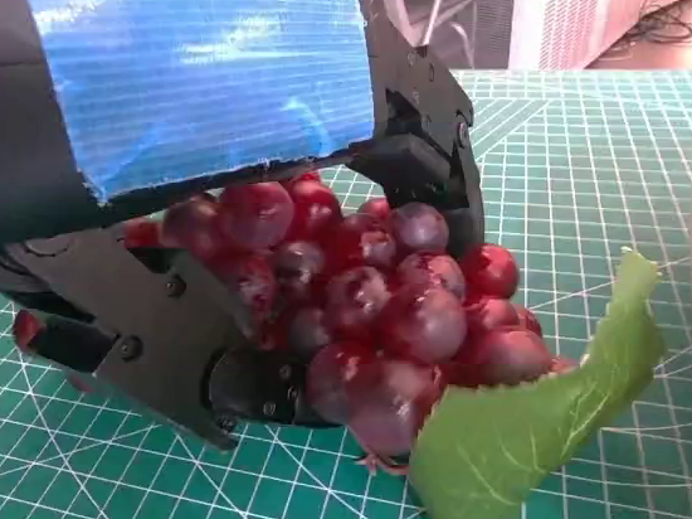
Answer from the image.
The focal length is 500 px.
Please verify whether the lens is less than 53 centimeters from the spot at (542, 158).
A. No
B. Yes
B
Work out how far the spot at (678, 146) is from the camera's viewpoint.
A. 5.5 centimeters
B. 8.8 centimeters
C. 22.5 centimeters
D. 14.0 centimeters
C
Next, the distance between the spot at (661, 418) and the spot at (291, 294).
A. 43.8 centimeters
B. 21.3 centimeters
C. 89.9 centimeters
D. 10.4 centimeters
D
